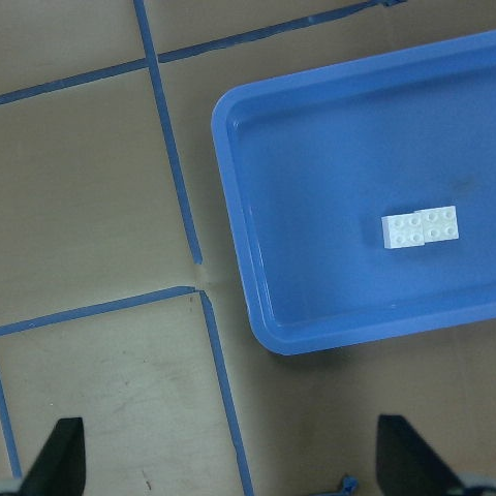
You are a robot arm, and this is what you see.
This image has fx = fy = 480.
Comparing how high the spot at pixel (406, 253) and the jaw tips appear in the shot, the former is higher.
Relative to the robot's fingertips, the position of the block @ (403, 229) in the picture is higher.
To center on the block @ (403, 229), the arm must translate right.
